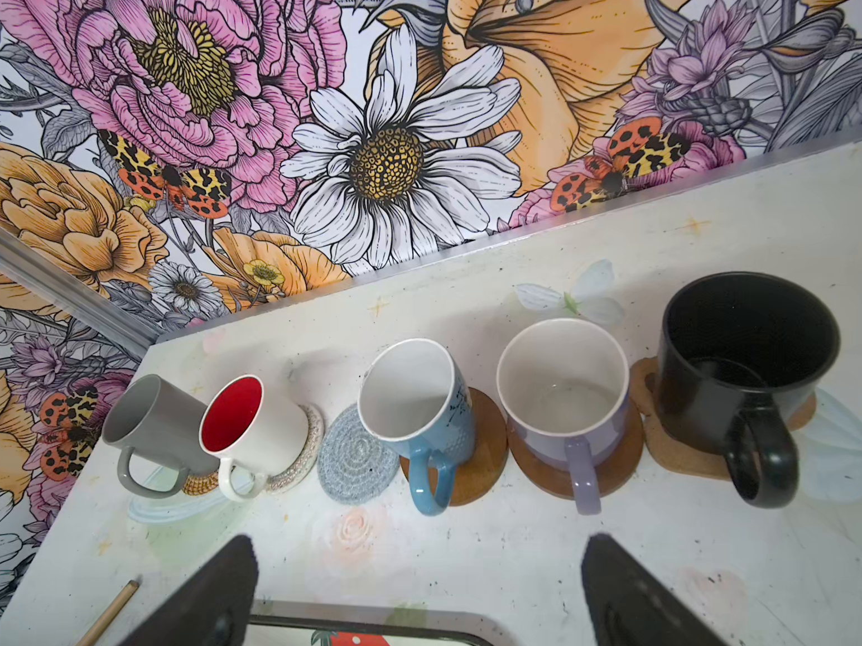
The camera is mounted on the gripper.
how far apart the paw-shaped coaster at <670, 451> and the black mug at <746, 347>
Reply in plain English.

roughly 89mm

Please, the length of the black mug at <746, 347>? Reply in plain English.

I'd put the black mug at <746, 347> at 120mm.

